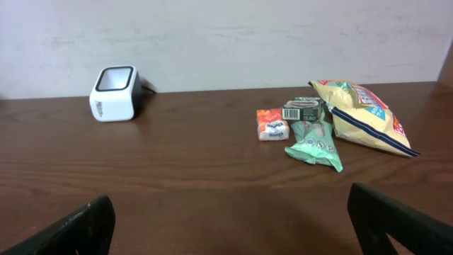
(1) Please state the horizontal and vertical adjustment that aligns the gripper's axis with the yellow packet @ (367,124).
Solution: The in-plane displacement from the gripper axis to the yellow packet @ (367,124) amounts to 21.4 cm right and 6.9 cm down.
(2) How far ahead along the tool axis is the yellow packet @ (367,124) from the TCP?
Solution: The yellow packet @ (367,124) lies ahead of the gripper tips, along the gripper axis, by 24.6 cm.
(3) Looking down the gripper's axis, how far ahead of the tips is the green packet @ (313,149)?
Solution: The approach-axis offset between the TCP and the green packet @ (313,149) is 22.2 cm.
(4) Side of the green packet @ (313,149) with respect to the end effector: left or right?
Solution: Measured against the claw, the green packet @ (313,149) lies right.
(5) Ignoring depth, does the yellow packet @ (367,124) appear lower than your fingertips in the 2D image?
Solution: No.
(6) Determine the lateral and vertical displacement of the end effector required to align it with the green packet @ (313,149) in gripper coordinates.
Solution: Aligning the claw with the green packet @ (313,149) in the gripper frame takes 13.0 cm right and 10.0 cm down.
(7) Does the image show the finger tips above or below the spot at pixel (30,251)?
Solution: In the image, the finger tips are above the spot at pixel (30,251).
